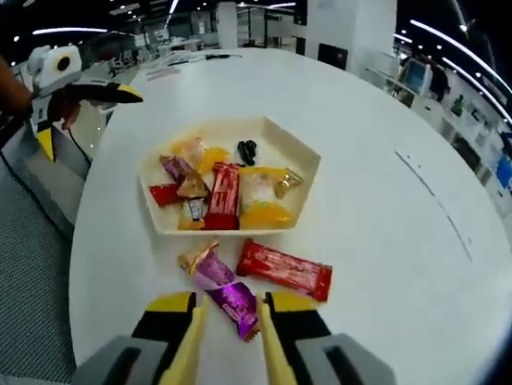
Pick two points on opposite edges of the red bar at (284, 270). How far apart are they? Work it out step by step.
True span: about 2.6 cm
Edges: (280, 285), (290, 255)
Span in pixels = sqrt((290 - 280)^2 + (285 - 255)^2) = 32 px
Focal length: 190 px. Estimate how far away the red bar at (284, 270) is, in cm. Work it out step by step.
Distance from the camera = focal length * true span / span in pixels = 190 * 2.6 / 32 = 15.4 cm
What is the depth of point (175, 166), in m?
0.21
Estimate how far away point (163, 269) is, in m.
0.17
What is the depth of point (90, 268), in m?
0.17
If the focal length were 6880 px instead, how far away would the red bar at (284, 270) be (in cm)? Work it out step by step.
Distance from the camera = focal length * true span / span in pixels = 6880 * 2.6 / 32 = 559.0 cm
